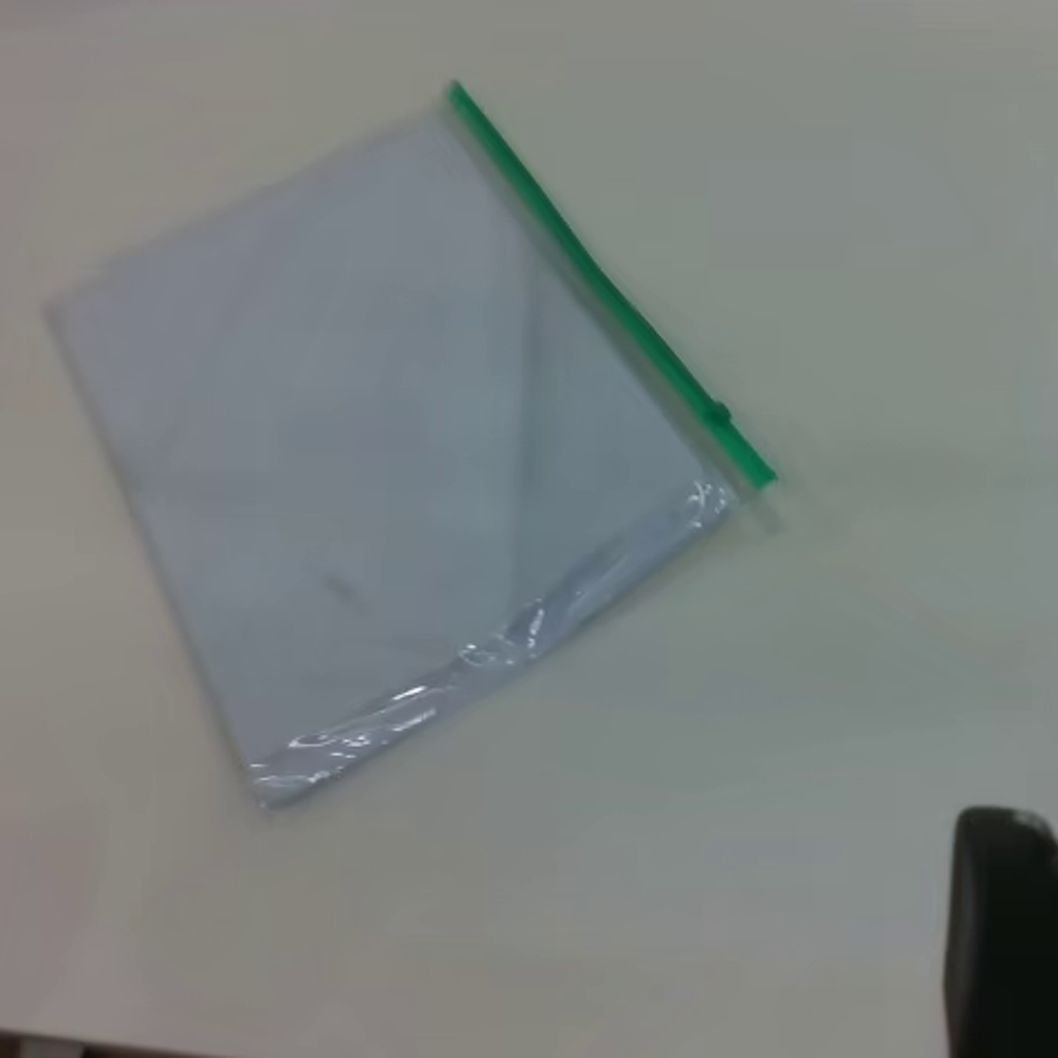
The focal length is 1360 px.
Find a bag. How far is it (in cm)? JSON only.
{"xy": [397, 431], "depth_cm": 60.8}
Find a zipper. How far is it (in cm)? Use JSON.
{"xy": [599, 281], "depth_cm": 63.0}
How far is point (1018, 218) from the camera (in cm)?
62.1
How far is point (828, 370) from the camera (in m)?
0.59
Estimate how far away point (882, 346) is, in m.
0.59
